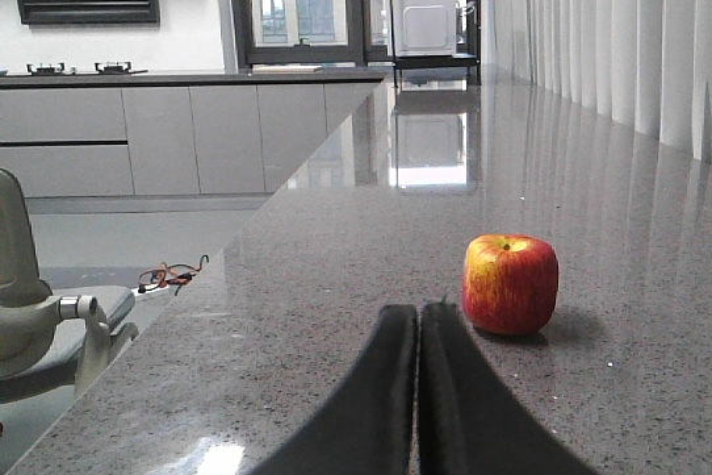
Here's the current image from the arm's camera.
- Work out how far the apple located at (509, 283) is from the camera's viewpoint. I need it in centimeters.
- 44.2 centimeters
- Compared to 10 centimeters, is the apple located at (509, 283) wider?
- No
